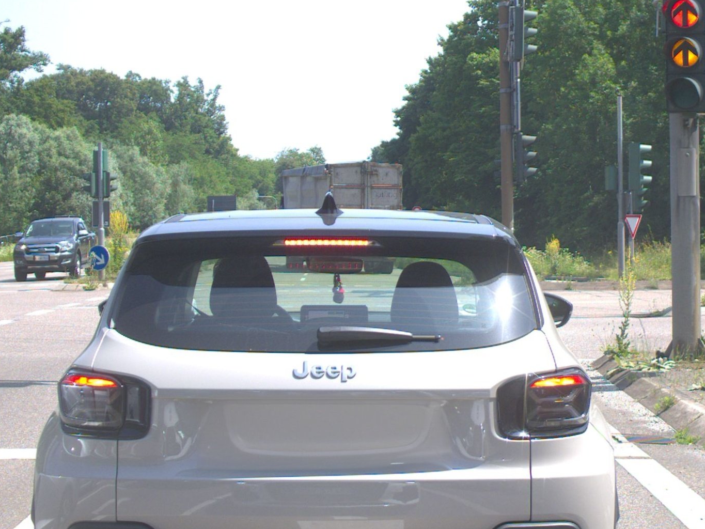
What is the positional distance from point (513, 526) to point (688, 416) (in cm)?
869

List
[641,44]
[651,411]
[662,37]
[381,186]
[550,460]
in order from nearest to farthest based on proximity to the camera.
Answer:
[550,460] → [651,411] → [381,186] → [662,37] → [641,44]

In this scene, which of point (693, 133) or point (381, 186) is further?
point (693, 133)

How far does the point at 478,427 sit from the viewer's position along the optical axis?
16.2 feet

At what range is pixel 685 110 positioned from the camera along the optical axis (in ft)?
208

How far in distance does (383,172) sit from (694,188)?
1180 cm

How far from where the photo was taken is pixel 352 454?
4946mm

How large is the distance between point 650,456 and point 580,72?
59.9 meters

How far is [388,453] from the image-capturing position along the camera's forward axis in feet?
16.5

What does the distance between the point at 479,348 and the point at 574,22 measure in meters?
65.7

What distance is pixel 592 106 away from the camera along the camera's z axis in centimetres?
6790

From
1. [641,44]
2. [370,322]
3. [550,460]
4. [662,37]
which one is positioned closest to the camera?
[550,460]

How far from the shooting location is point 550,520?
4932 millimetres

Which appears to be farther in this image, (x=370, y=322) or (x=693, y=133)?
(x=693, y=133)

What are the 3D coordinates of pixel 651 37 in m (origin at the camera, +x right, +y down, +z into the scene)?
(11.09, -8.37, 65.37)

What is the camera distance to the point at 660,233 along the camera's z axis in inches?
2600

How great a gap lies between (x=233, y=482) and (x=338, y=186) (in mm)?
57236

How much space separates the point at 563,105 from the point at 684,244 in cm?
1263

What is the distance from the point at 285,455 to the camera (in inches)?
196

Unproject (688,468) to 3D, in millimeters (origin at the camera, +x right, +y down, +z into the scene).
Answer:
(2079, 1254, 10898)

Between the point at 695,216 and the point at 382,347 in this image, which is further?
the point at 695,216

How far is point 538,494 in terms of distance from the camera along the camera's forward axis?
4921mm

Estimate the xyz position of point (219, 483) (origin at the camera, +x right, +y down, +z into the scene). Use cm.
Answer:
(-37, 60, 494)
